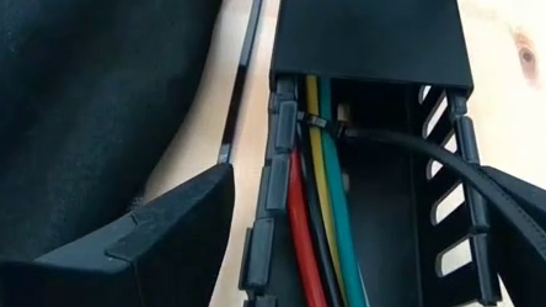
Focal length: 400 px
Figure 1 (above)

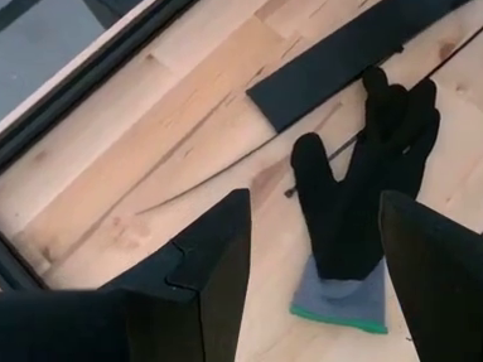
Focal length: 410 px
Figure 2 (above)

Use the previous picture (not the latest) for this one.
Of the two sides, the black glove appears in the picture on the left.
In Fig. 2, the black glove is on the right.
